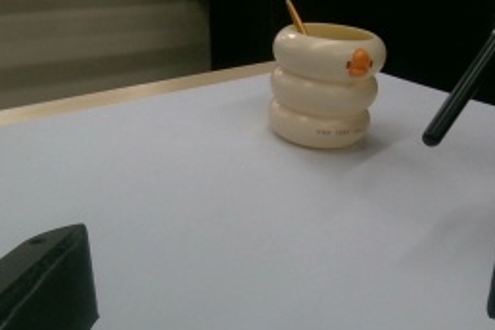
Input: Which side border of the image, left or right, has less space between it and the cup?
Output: right
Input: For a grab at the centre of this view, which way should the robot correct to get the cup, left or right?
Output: right
